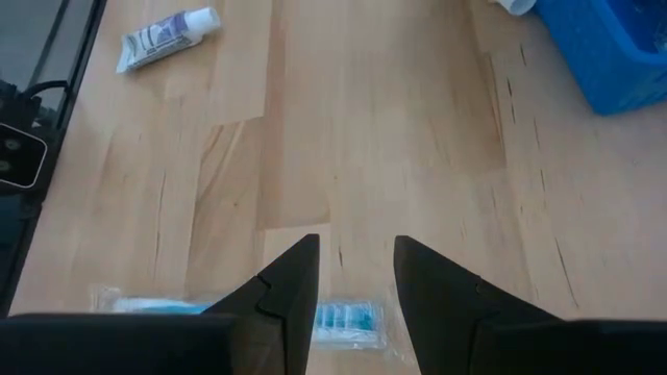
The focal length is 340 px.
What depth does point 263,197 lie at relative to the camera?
0.205 m

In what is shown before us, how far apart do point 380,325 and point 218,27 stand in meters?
0.254

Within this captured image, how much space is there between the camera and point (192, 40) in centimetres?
26.7

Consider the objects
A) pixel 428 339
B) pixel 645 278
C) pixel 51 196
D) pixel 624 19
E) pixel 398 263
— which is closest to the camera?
pixel 428 339

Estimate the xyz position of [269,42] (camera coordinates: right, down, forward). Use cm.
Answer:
(-4.5, -10.9, 24.9)

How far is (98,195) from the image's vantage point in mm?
251

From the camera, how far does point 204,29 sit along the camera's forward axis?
26.3 centimetres

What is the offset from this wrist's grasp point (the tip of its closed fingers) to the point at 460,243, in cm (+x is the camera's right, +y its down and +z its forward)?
(5.2, 0.7, 5.3)

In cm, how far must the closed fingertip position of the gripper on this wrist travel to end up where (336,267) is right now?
7.2

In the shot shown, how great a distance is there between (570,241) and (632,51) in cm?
7.8

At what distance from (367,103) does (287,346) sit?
16.6 cm

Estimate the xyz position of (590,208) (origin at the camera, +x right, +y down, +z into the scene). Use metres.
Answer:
(0.116, 0.009, 0.150)

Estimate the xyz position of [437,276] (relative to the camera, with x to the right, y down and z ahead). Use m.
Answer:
(0.024, 0.019, 0.075)

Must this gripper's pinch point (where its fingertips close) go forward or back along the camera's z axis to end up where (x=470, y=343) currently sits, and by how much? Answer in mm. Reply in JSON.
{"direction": "back", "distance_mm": 50}

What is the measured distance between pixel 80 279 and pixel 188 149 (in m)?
0.114

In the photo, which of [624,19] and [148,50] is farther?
[148,50]

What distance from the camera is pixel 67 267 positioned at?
0.237 m

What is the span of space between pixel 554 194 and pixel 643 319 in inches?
2.30

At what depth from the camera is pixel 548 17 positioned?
176 millimetres

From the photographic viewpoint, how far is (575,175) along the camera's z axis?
0.513ft

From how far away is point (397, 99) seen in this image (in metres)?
0.200

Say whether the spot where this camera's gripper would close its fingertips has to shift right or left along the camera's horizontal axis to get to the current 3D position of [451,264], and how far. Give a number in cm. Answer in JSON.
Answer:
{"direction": "right", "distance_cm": 1.9}

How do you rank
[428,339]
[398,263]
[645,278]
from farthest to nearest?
[645,278] > [398,263] > [428,339]

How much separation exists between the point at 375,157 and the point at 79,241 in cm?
21.9

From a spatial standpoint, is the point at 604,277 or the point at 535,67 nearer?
the point at 604,277

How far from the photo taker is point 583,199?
0.499 ft

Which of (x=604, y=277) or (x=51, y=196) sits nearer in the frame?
(x=604, y=277)
